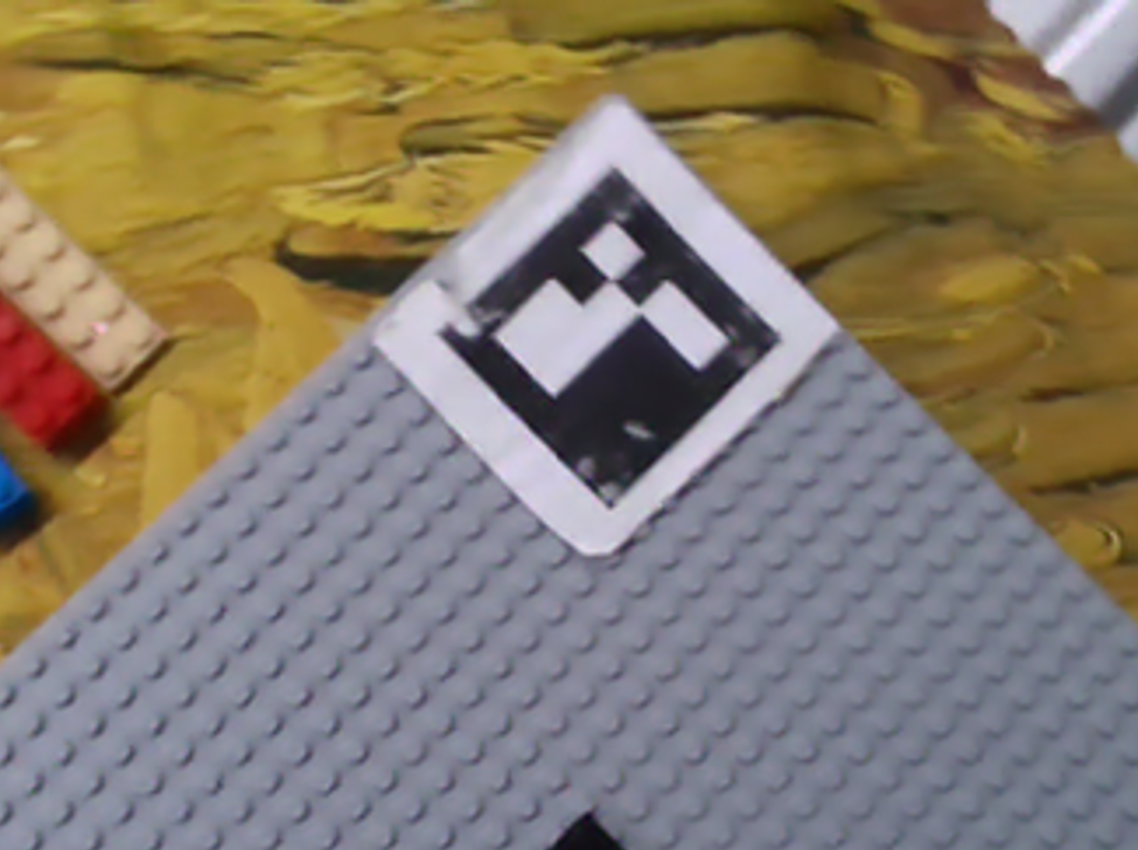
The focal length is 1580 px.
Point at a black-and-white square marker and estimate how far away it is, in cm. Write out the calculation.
Position in the image: (607, 327)
Endpoints: (476, 453), (726, 213)
Apparent size = √((726 - 476)² + (453 - 213)²) = 347 px
Real size ≈ 7.2 cm
Distance = focal length · real size / apparent size = 1580 · 7.2 / 347 = 32.8 cm
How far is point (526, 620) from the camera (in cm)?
32.0
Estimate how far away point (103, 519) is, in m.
0.314
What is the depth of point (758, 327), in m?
0.325
